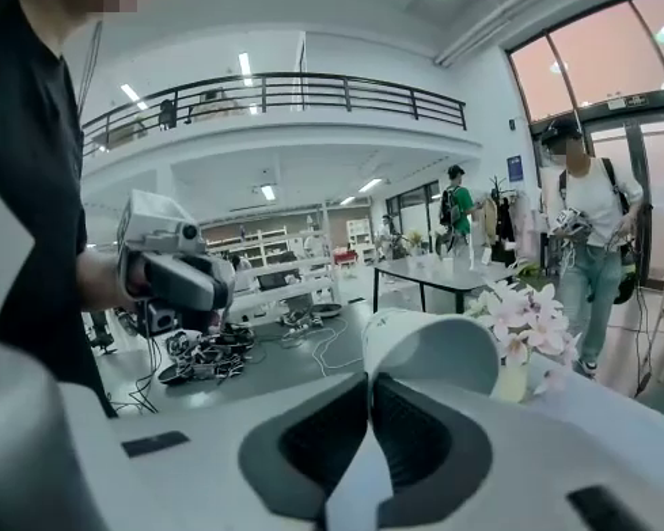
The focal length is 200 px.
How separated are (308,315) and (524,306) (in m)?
2.58

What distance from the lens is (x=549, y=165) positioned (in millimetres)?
2075

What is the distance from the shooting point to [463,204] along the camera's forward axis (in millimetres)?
2280

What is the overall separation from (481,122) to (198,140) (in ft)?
16.07

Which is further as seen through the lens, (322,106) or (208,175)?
(208,175)

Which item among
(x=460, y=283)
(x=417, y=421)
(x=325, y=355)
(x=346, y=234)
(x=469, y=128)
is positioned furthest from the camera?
(x=346, y=234)

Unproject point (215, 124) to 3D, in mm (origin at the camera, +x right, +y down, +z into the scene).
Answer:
(-1587, -1822, 2281)

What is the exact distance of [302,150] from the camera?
2.90 m

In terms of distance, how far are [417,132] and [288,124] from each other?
80.55 inches

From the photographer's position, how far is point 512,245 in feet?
3.21

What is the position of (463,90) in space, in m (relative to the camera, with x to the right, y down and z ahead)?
(2.659, -3.884, 3.062)

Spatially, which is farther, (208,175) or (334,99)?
(208,175)

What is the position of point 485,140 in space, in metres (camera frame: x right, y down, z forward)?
(2.910, -2.537, 2.978)

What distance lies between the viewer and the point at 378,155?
3.77m

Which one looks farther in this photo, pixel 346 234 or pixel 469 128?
pixel 346 234

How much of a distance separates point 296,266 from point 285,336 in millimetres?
1045

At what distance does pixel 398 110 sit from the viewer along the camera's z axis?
2970 mm

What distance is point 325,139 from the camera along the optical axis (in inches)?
105.13

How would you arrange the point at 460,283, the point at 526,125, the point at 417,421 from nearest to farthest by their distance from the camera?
the point at 417,421 → the point at 460,283 → the point at 526,125

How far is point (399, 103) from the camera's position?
117.28 inches

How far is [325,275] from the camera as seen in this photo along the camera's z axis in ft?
12.44

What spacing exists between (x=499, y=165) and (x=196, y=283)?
457.5 centimetres

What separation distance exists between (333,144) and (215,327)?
3.10 meters
